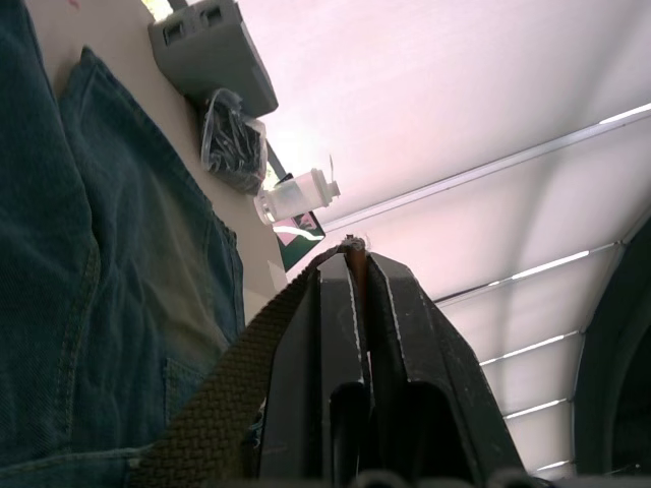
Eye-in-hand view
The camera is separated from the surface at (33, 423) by 17.0 cm.
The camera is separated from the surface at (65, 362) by 19.4 cm.
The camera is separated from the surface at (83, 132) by 27.9 cm.
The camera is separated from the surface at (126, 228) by 28.3 cm.
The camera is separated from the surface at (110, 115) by 31.9 cm.
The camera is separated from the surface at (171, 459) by 7.0 cm.
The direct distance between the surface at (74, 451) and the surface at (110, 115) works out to 24.8 cm.
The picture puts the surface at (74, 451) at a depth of 18.3 cm.
